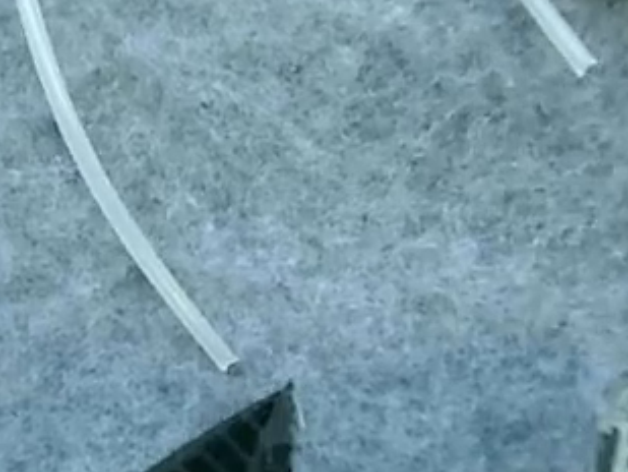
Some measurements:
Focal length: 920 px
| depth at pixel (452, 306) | 13.2 cm |
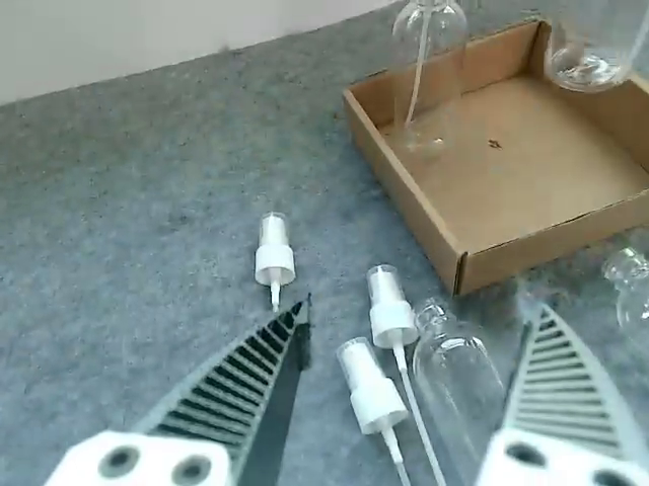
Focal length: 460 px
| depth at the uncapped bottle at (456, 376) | 22.6 cm |
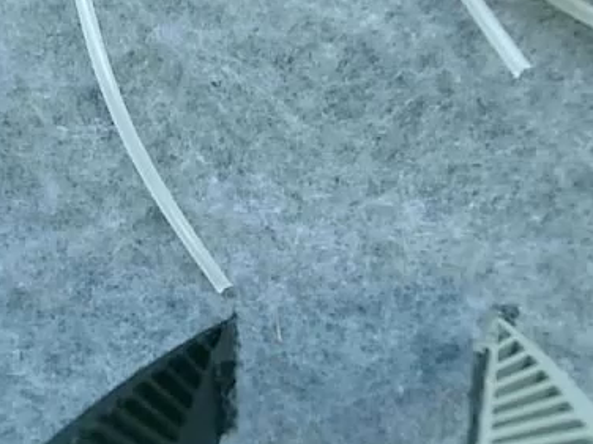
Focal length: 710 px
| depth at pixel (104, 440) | 9.4 cm |
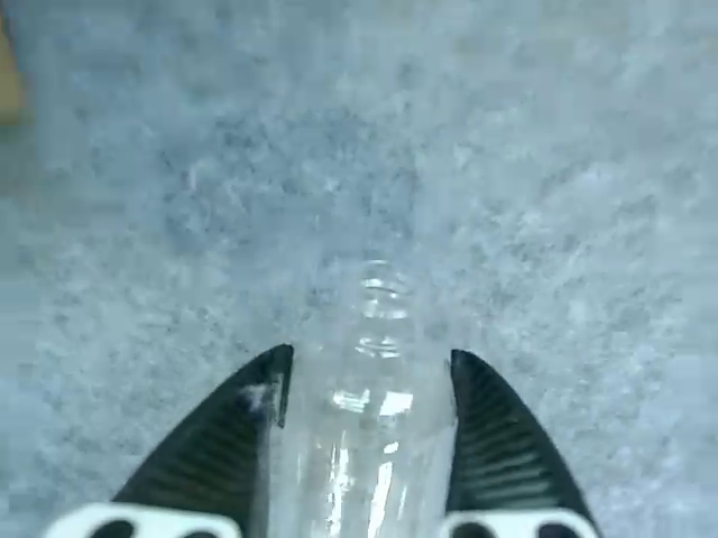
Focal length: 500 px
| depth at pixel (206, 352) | 15.7 cm |
